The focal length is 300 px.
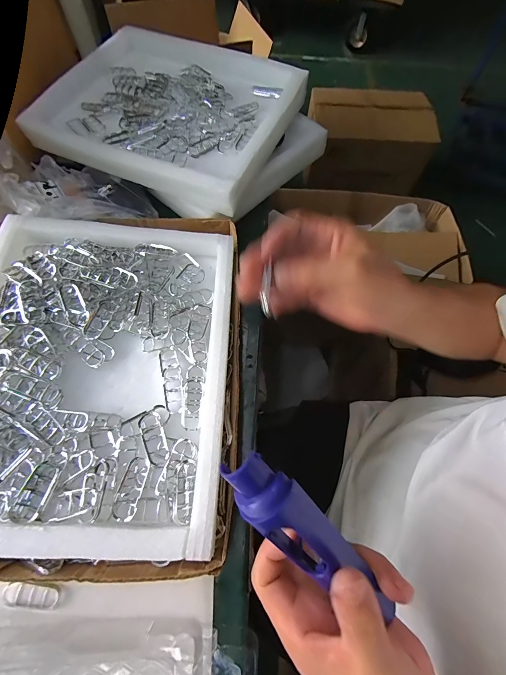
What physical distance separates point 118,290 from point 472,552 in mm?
427

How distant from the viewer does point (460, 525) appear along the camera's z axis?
0.261m

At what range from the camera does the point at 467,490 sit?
27.2cm

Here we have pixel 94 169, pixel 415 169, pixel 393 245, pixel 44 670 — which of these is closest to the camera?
pixel 44 670

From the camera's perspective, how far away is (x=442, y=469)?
0.295 metres

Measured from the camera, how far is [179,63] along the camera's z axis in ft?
1.720

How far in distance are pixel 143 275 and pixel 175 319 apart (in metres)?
0.079

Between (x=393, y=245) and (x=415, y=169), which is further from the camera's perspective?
(x=415, y=169)

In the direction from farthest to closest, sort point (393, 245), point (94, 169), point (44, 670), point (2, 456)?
point (393, 245) > point (94, 169) > point (2, 456) > point (44, 670)

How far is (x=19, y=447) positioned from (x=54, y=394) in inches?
2.09

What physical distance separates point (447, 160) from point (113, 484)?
1.867m

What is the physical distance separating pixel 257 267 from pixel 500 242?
6.692 feet

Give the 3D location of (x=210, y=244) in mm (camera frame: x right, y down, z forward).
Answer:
(-55, -120, 391)

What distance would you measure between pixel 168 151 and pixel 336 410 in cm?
47.4

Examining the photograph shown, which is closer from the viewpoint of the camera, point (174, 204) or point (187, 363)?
point (187, 363)

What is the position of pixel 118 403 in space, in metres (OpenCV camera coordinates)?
(-0.139, 0.069, 0.312)

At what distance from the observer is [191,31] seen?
1.079 metres

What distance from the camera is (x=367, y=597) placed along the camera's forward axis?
166 mm

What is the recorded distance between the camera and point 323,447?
47.1cm

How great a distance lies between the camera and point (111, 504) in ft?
0.869

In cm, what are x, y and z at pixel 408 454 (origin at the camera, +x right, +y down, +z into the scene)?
(18.4, 13.8, 35.8)

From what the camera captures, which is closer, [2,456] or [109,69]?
[2,456]

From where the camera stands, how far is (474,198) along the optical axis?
1.535 metres
